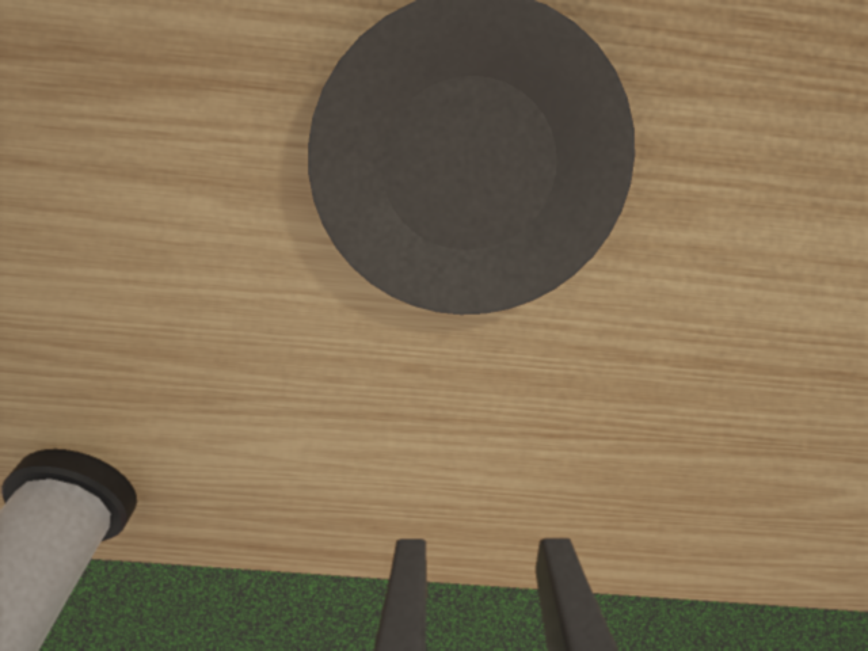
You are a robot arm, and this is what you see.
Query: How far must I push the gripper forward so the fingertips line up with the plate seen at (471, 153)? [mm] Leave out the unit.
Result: 205
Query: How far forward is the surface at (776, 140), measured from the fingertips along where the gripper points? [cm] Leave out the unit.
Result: 20.6
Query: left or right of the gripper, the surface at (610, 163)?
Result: right
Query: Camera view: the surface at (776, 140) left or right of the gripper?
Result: right
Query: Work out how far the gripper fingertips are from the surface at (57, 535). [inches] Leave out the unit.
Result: 14.8
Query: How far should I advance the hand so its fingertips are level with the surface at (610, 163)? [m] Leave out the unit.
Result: 0.193
